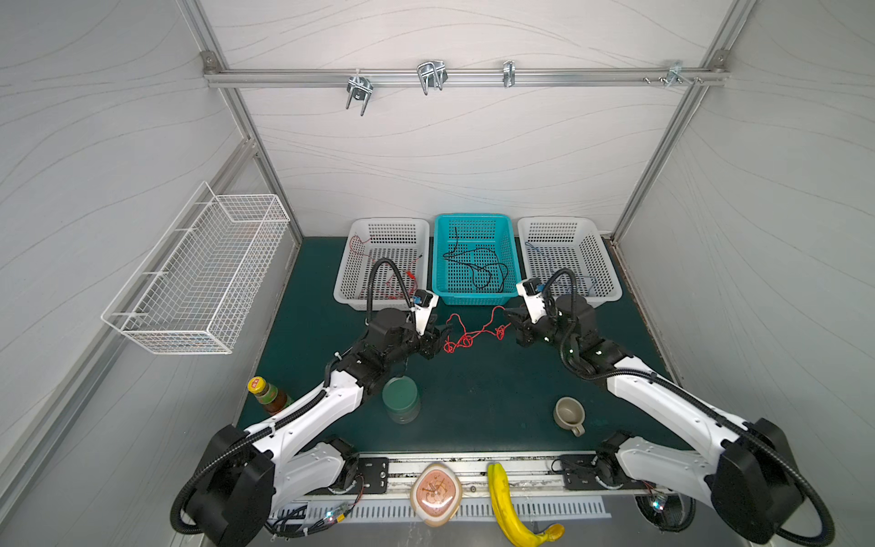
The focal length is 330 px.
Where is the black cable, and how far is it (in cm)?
(504, 271), 110.7 cm
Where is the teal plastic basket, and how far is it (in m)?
(474, 260), 1.175 m
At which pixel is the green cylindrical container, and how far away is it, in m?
(400, 389), 0.769 m
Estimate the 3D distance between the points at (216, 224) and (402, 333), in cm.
64.4
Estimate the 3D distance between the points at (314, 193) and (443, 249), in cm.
47.6
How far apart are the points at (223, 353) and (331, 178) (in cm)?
65.5
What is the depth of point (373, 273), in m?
0.597
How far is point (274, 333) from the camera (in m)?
1.001
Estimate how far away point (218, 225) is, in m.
0.900
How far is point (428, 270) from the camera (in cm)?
101.2
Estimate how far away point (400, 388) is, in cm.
77.1
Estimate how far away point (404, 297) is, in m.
0.691
